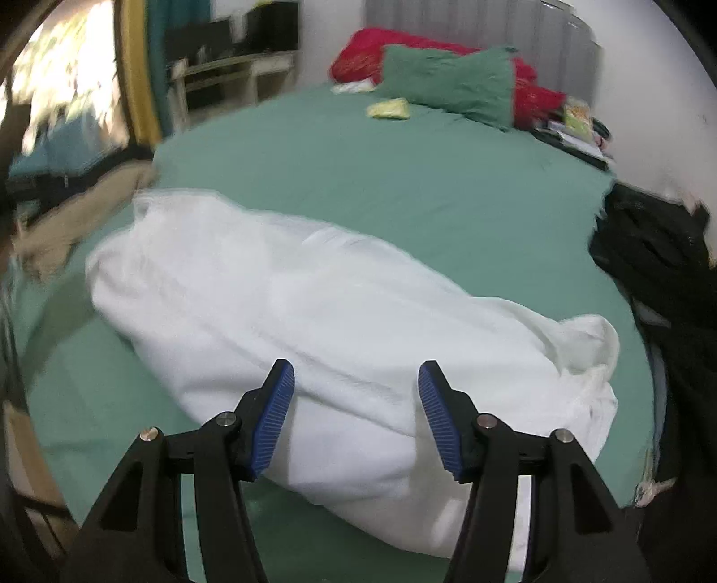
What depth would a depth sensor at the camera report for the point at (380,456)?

Roughly 11.5 cm

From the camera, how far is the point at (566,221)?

Roughly 33.5 cm

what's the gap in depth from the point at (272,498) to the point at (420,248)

Roughly 14.4 cm

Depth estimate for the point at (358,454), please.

Roughly 11.6 cm

